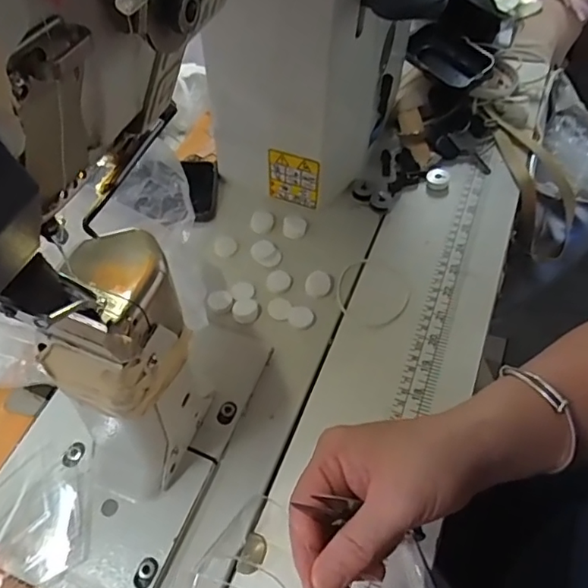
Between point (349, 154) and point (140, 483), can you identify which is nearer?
point (140, 483)

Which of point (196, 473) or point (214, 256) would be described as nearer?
point (196, 473)

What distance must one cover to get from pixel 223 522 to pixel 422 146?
40.8 cm

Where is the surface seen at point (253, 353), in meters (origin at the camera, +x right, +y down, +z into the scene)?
(-0.033, 0.047, 0.439)

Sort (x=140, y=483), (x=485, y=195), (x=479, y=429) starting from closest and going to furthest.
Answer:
(x=479, y=429)
(x=140, y=483)
(x=485, y=195)

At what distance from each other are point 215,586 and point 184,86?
496mm

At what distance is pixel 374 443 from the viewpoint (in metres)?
0.30

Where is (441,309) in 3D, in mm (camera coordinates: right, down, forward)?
(121, 13, 457)

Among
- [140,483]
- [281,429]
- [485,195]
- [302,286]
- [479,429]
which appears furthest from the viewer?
[485,195]

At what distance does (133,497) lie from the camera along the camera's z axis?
1.208 ft

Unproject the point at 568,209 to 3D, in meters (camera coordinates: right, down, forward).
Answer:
(0.271, -0.084, 0.551)

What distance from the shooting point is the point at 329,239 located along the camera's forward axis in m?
0.51

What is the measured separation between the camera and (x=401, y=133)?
589 mm

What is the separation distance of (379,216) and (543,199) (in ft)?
0.53

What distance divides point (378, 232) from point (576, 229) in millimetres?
223

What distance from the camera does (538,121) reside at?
0.58m

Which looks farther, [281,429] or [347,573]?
[281,429]

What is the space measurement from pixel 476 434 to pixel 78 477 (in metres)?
0.26

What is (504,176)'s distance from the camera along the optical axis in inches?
21.39

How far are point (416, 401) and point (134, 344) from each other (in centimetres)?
22.9

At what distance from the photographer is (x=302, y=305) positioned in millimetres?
464

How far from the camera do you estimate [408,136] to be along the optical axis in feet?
1.91

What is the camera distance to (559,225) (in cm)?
57.1
